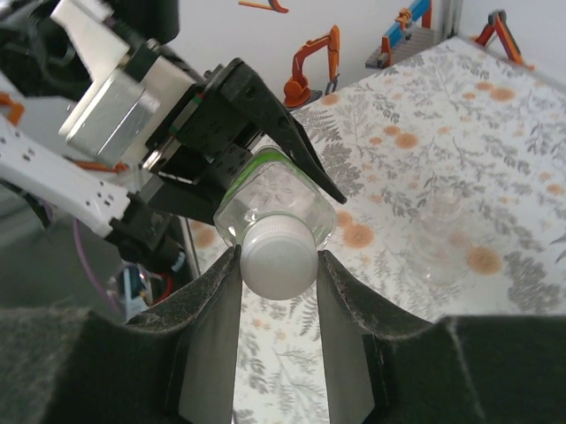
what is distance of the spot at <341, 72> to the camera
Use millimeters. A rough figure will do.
838mm.
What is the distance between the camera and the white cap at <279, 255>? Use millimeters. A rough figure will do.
137mm.
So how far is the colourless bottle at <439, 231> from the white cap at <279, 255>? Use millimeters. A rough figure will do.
294mm.
